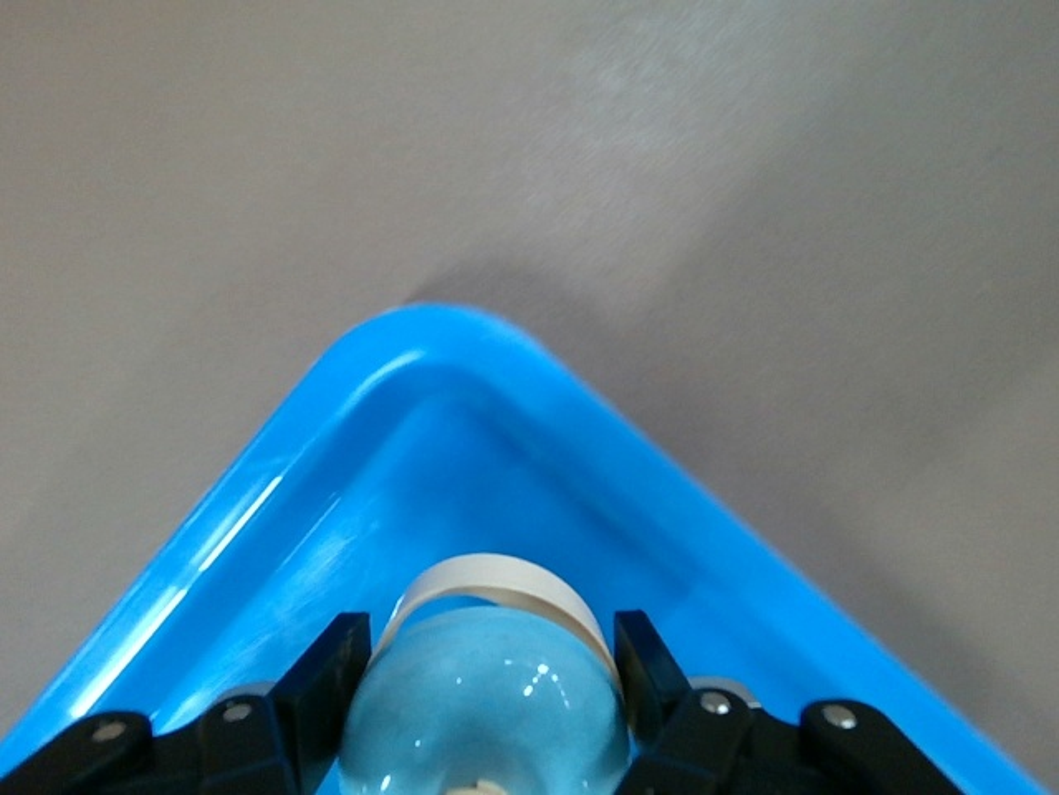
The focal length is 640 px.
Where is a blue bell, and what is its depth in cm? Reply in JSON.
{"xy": [488, 696], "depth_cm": 11.9}
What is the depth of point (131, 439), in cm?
18.8
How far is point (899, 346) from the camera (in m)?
0.185
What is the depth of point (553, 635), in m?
0.130
